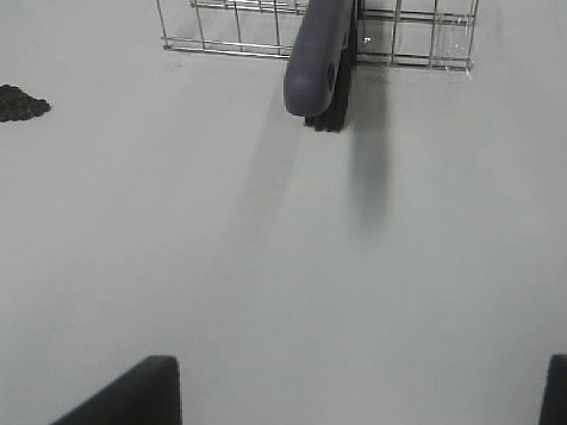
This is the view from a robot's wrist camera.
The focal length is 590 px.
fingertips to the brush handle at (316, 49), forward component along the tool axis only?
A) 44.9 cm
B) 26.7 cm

B

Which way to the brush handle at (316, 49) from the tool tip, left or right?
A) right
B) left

B

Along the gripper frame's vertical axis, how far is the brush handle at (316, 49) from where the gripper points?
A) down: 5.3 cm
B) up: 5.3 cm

B

